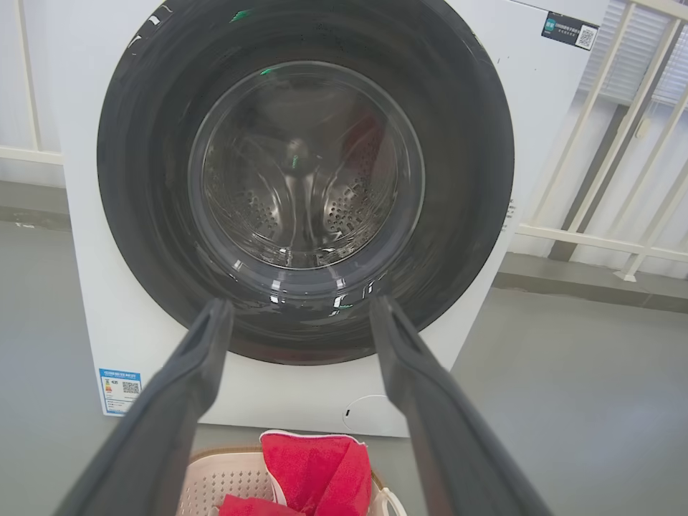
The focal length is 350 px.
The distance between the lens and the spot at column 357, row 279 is 49 cm.
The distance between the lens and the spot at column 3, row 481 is 42 cm.
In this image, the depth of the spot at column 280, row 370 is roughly 54 cm.
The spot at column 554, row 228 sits 157 cm from the camera.
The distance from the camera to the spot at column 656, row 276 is 157 cm.
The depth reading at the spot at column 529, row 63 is 40 cm.
